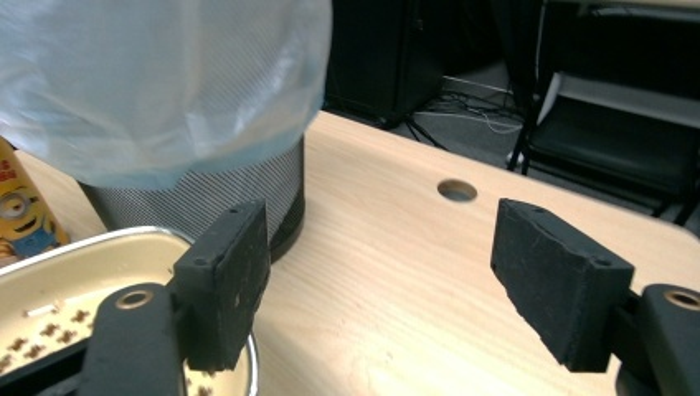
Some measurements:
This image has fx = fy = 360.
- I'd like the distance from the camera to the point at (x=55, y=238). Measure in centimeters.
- It's roughly 34.3 cm from the lens.
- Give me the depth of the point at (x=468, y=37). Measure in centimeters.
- The depth is 224.2 cm.
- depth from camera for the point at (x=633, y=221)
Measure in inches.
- Somewhere near 16.4 in.
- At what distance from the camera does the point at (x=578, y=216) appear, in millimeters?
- Roughly 422 mm from the viewpoint.
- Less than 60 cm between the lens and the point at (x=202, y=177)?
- yes
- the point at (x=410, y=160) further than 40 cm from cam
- yes
